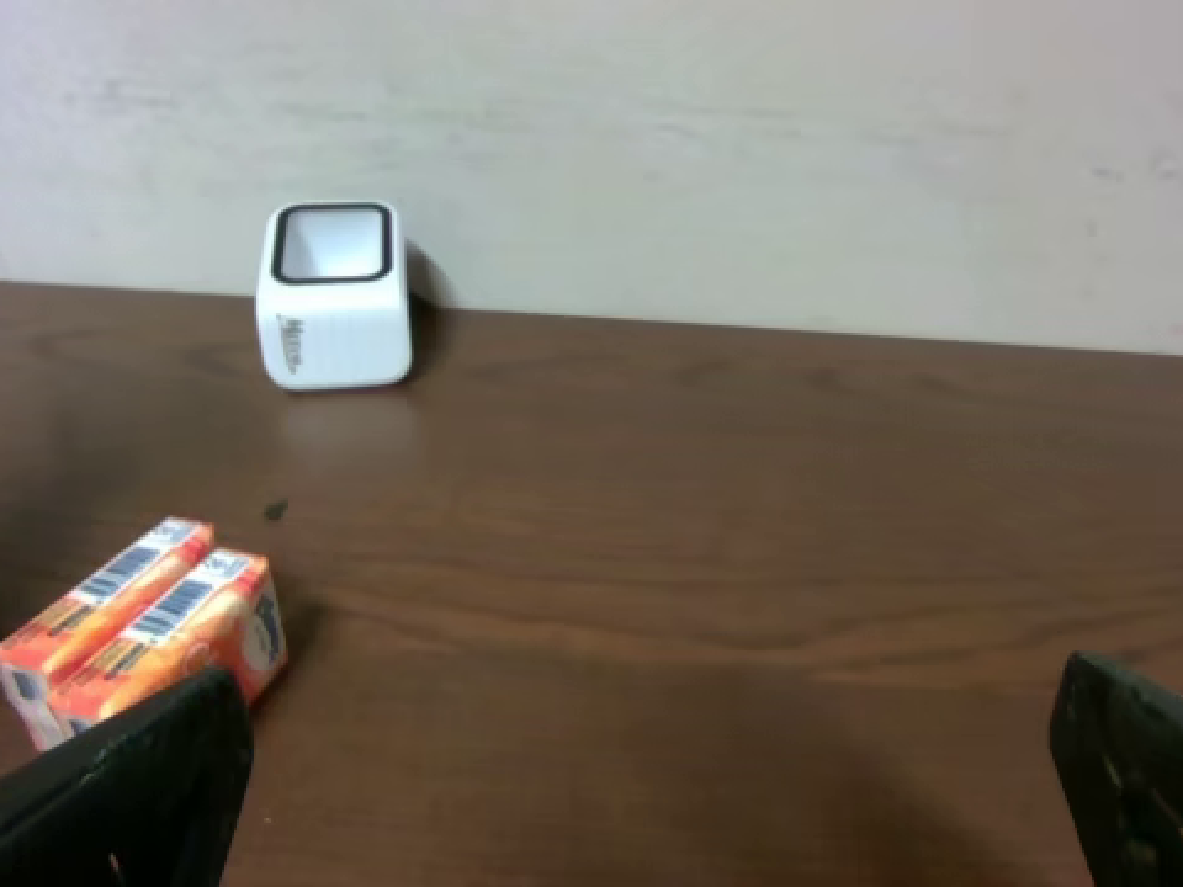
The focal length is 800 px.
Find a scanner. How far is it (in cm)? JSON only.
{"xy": [331, 294], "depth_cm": 47.6}
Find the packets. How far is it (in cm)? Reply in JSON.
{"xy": [136, 627], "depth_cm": 25.4}
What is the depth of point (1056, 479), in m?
0.45
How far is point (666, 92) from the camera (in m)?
0.53
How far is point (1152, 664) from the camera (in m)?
0.33
